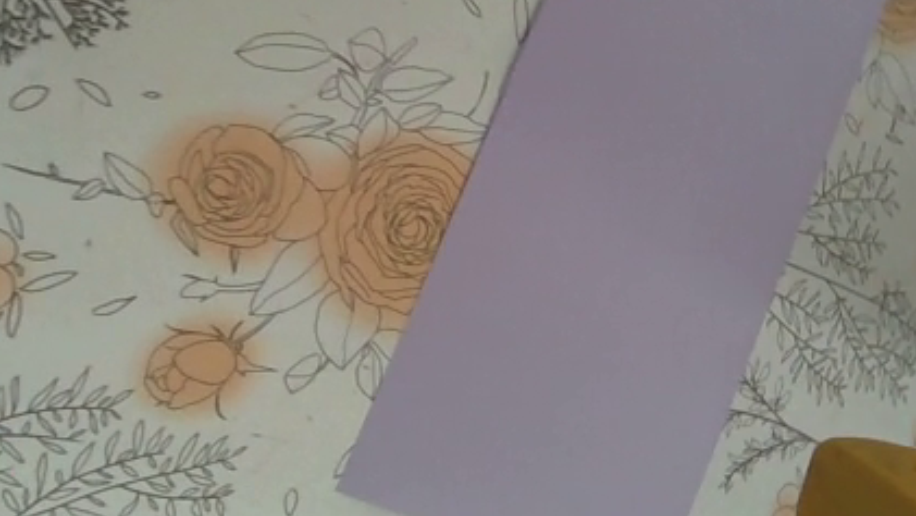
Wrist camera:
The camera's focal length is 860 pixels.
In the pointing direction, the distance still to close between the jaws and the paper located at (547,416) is 3.9 inches.
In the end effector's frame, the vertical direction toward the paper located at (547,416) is down.
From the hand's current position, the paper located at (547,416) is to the right.
